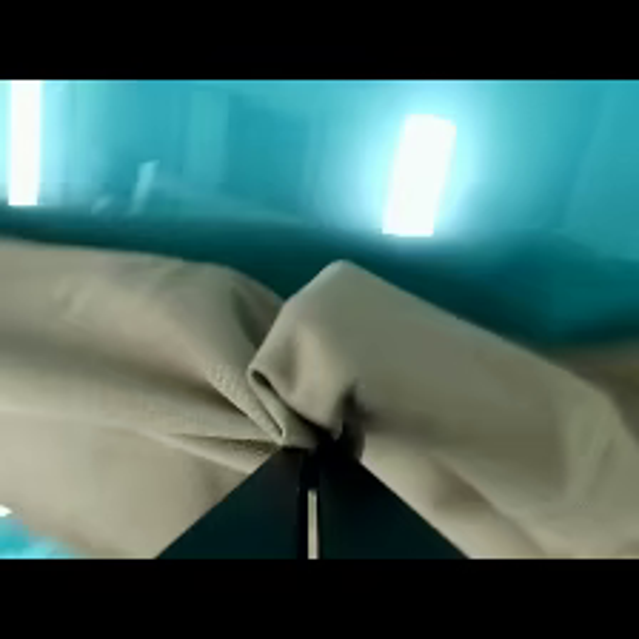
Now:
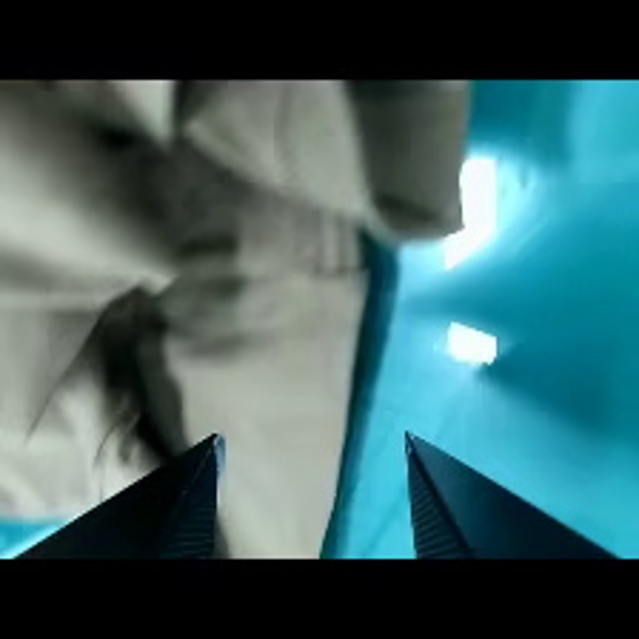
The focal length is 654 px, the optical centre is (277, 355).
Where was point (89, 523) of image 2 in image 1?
on the gripper
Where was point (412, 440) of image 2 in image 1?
on the gripper
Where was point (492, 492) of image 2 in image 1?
on the gripper
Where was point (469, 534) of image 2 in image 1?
on the gripper
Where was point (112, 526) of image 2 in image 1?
on the gripper
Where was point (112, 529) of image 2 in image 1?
on the gripper
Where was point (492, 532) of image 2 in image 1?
on the gripper
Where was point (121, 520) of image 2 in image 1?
on the gripper
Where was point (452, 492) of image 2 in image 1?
on the gripper
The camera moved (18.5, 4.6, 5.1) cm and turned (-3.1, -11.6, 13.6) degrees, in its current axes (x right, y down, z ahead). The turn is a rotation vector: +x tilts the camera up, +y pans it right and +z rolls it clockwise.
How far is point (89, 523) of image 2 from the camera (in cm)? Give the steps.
Same point in image 1: it moves with the camera, so can't triangulate
Depth by eye ≈ 11.7 cm
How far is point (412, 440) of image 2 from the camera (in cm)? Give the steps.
Same point in image 1: it moves with the camera, so can't triangulate
Depth by eye ≈ 15.9 cm
